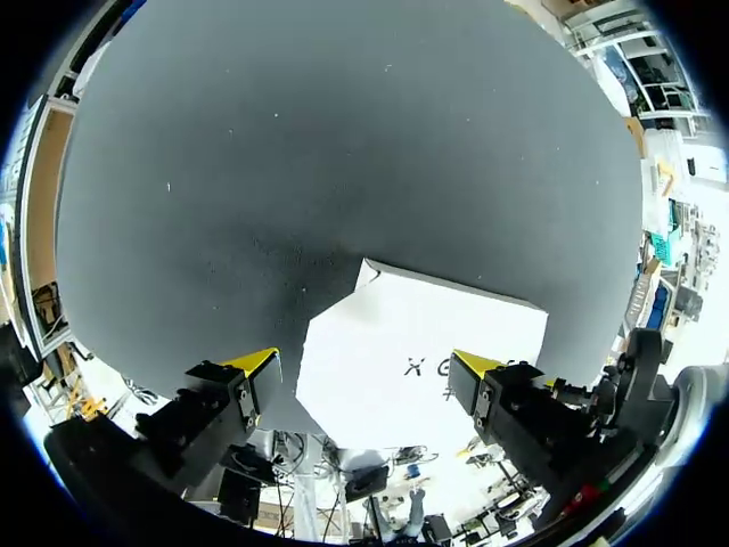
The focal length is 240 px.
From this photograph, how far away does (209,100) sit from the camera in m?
0.141

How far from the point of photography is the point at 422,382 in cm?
17.1

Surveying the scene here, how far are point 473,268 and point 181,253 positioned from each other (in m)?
0.268

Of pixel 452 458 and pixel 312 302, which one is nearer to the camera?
pixel 312 302

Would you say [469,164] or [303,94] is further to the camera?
[469,164]

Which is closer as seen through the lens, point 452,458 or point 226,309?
point 226,309

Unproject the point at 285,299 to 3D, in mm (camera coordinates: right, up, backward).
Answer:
(-67, -26, -190)

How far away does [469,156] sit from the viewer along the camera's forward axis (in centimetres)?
18.9

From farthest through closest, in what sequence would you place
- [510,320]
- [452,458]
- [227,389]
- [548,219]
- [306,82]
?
1. [452,458]
2. [548,219]
3. [510,320]
4. [306,82]
5. [227,389]

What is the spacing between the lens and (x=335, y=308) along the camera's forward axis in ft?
0.505

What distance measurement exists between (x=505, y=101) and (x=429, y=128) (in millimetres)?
112

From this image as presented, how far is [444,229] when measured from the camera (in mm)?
199

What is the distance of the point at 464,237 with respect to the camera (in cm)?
20.4

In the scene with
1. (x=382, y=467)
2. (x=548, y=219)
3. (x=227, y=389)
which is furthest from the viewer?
(x=382, y=467)

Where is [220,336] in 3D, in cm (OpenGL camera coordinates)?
(-13.5, -6.4, -18.7)

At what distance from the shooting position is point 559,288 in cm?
24.3

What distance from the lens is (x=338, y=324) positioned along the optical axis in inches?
6.10

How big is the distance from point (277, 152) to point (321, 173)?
0.135ft

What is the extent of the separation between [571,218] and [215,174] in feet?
1.303

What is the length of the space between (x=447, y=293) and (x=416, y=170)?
0.336 feet

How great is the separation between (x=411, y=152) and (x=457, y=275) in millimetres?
116

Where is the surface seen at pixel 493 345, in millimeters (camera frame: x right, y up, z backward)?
(112, -69, -183)

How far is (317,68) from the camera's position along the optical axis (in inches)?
6.00
